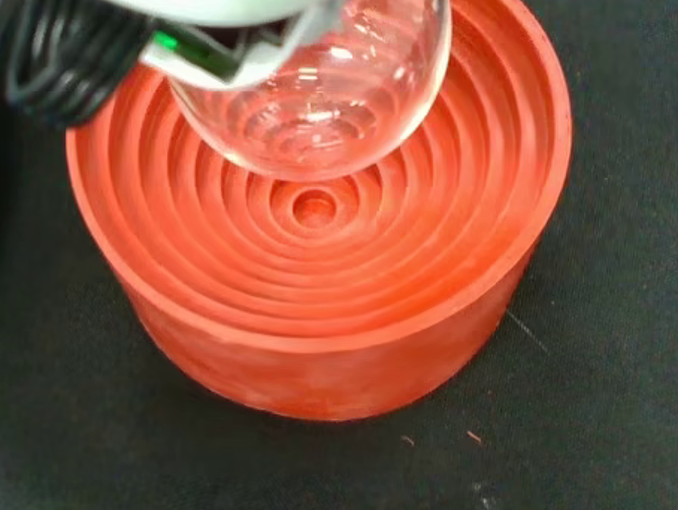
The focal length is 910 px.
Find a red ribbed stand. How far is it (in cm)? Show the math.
Pixel: (327, 299)
Endpoints: (130, 298), (569, 108)
Size in pixels = sqrt((569 - 130)^2 + (298 - 108)^2) = 478 px
Actual size: about 8.8 cm
Depth = focal length * actual size / size in pixels = 910 * 8.8 / 478 = 16.8 cm
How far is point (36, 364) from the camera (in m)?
0.208
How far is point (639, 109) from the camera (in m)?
0.223
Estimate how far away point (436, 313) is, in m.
0.157
